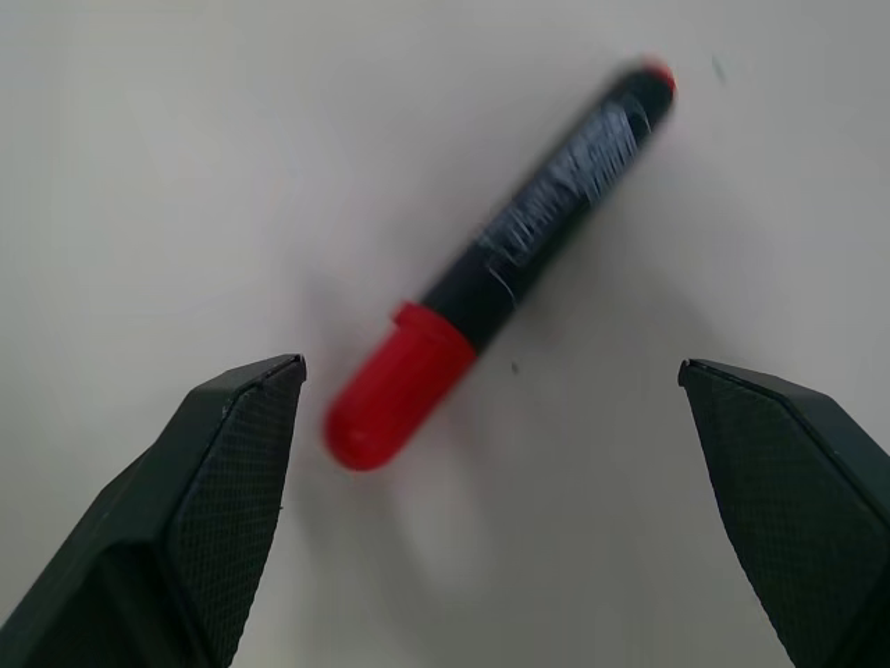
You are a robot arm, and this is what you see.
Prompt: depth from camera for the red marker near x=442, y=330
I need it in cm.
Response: Around 11.1 cm.

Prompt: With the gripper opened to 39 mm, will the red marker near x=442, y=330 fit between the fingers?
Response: Yep.

